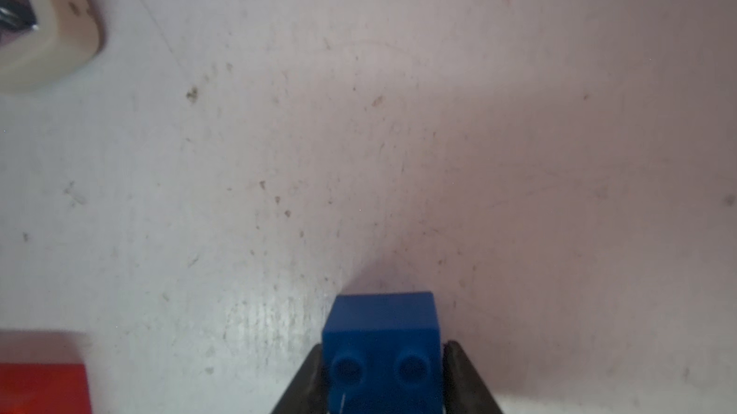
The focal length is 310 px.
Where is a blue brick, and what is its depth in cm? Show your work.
Location: (380, 330)
Edge pixels: (328, 373), (441, 370)
Size in the image = sqrt((441 - 328)^2 + (373 - 370)^2) = 113 px
True size: about 2.8 cm
Distance from the camera = focal length * true size / size in the image = 310 * 2.8 / 113 = 7.7 cm
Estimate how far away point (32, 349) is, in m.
0.110
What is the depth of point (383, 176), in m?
0.097
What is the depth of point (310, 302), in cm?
10.4
